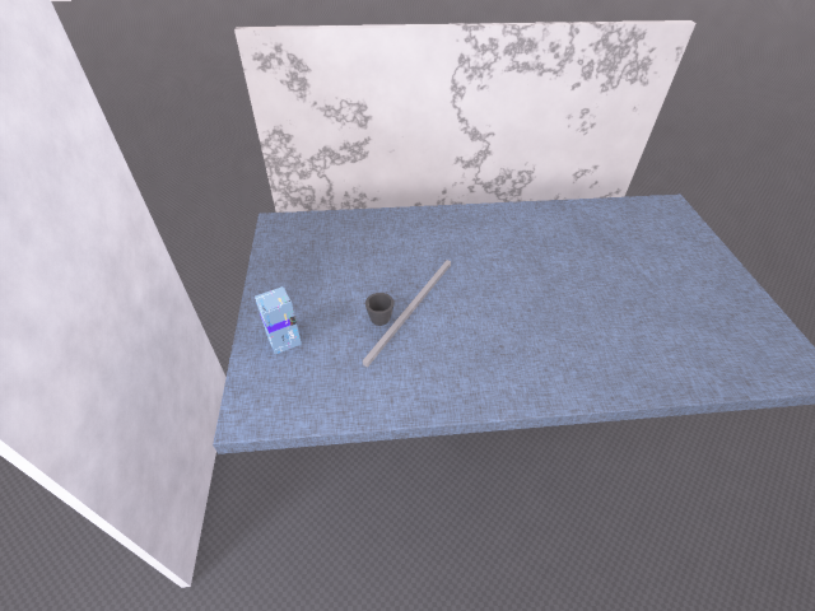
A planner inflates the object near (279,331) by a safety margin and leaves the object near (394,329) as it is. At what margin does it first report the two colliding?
10.7 cm
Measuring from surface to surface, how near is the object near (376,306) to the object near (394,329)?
1.1 cm
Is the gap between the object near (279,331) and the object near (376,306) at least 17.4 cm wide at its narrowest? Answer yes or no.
No
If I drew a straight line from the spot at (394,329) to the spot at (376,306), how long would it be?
5.5 cm
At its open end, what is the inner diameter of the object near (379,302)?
3.8 cm
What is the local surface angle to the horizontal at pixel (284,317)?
90 deg
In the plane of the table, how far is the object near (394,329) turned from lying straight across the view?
59 deg
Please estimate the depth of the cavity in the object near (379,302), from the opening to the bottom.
3.6 cm
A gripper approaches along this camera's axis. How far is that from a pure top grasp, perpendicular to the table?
43 deg
